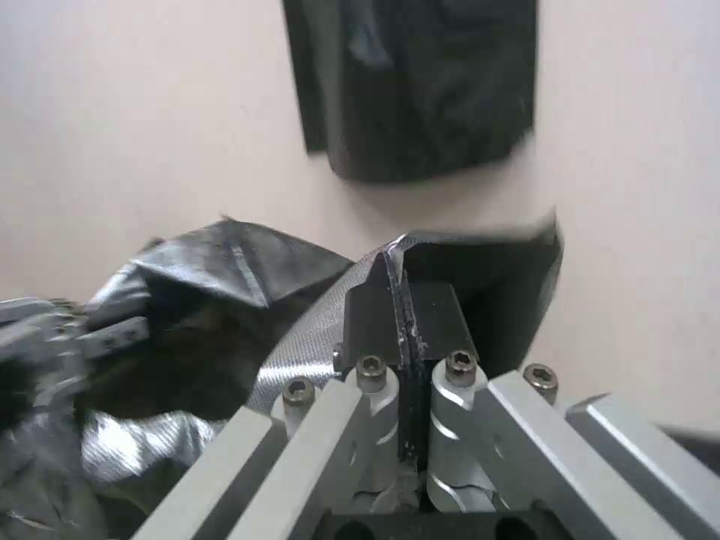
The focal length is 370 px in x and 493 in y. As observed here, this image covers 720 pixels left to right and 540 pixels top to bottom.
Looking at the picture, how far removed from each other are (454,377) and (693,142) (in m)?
0.472

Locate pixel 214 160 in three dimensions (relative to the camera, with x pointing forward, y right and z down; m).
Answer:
(0.603, -0.248, -0.137)

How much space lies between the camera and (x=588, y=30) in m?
0.384

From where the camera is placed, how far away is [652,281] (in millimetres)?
466

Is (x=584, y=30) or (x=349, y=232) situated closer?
(x=584, y=30)

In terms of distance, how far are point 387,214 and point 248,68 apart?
0.836 ft

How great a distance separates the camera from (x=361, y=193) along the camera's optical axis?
0.540m

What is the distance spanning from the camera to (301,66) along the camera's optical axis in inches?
19.06

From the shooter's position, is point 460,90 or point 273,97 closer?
point 460,90

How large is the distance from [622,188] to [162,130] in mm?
689

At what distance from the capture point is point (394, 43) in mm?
351

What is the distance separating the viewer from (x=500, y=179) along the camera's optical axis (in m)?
0.470

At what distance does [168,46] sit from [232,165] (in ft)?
0.518

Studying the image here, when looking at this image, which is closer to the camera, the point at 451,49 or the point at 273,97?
the point at 451,49

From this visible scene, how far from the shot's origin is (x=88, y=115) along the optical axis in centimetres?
65.5

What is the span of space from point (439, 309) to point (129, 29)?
2.144ft

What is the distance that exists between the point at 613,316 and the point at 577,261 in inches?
3.34

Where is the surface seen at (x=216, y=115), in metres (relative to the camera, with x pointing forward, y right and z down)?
(0.567, -0.230, -0.182)

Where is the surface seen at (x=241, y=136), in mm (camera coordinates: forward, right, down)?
(567, -189, -157)

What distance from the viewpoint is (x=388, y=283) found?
133 mm

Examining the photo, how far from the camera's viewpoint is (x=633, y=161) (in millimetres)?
419
